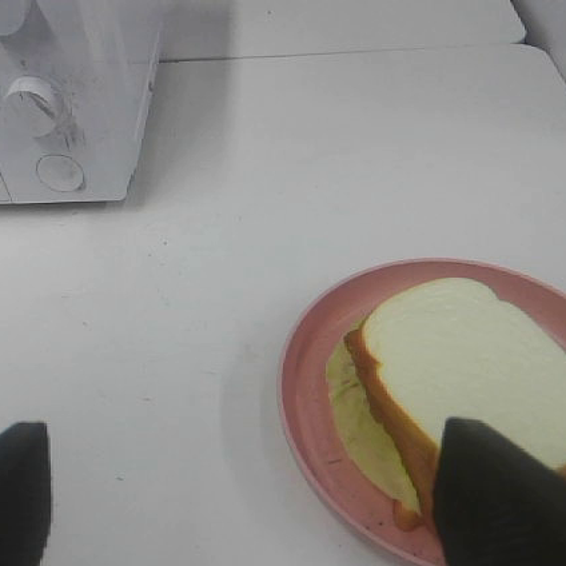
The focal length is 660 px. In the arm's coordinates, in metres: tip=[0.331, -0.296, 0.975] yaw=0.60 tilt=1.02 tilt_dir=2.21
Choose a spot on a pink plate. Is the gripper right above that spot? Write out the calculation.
Pink plate: at (305, 402)
Going straight down, the gripper lands: below the image
Gap right in the image ≈ 0.030 m
Gap up in the image ≈ 0.141 m
Image right, in the arm's axes = (cos(yaw), sin(yaw)) = (cos(0.60), sin(0.60)) = (0.825, 0.565)
Image up, in the arm's axes = (-sin(yaw), cos(yaw)) = (-0.565, 0.825)
Move = gap right × image right + gap up × image up = 0.030 × (0.825, 0.565) + 0.141 × (-0.565, 0.825) = (-0.055, 0.133) m
Target = tip + move = (0.331, -0.296) + (-0.055, 0.133) = (0.276, -0.163) m
Length of the move = √((-0.055)² + 0.133²) = 0.144 m
Lined up (within 0.02 m)? 0.144 ≥ 0.02, so no
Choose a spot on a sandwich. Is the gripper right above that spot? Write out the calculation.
Sandwich: at (482, 361)
Going straight down, the gripper lands: below the image
Gap right in the image ≈ 0.123 m
Gap up in the image ≈ 0.141 m
Image right, in the arm's axes = (cos(yaw), sin(yaw)) = (cos(0.60), sin(0.60)) = (0.825, 0.565)
Image up, in the arm's axes = (-sin(yaw), cos(yaw)) = (-0.565, 0.825)
Move = gap right × image right + gap up × image up = 0.123 × (0.825, 0.565) + 0.141 × (-0.565, 0.825) = (0.022, 0.186) m
Target = tip + move = (0.331, -0.296) + (0.022, 0.186) = (0.353, -0.110) m
Length of the move = √(0.022² + 0.186²) = 0.187 m
Lined up (within 0.02 m)? 0.187 ≥ 0.02, so no
